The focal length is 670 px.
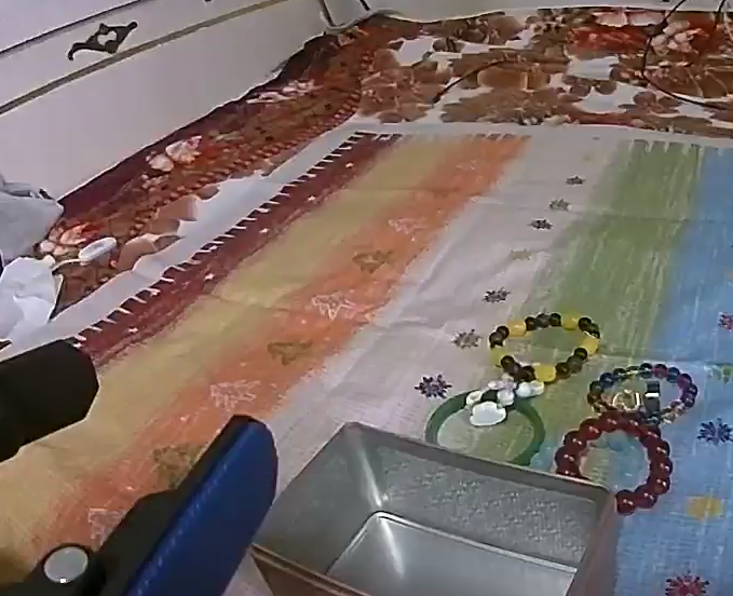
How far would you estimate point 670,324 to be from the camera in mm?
445

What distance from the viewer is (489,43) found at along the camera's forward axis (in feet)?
3.667

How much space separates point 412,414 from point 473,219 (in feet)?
0.897

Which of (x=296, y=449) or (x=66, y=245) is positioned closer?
(x=296, y=449)

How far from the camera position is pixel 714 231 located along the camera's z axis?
1.752 ft

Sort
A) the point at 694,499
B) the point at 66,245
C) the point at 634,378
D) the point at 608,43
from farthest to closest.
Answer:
1. the point at 608,43
2. the point at 66,245
3. the point at 634,378
4. the point at 694,499

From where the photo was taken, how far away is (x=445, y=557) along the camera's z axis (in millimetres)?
328

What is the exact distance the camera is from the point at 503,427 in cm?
40.5

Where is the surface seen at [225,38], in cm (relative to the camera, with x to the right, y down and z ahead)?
(-29.7, -48.8, 120.8)

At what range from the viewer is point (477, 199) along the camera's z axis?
0.682 meters

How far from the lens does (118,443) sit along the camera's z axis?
0.451 m

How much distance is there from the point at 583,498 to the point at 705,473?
0.111 meters

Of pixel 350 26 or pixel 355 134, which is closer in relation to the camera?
pixel 355 134

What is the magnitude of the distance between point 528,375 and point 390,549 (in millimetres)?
159

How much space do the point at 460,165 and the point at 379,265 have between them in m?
0.231

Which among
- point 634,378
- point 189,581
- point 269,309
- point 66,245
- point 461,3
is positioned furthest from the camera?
point 461,3

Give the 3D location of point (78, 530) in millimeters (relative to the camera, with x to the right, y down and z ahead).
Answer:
(-193, 147, 380)

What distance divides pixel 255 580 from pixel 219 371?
20.5 cm

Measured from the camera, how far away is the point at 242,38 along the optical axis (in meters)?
1.235

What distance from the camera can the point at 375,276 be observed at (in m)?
0.589

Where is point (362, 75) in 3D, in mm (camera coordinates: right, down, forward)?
(-19, -396, 1152)

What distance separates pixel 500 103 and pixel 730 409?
672 mm

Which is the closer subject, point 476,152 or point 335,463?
point 335,463
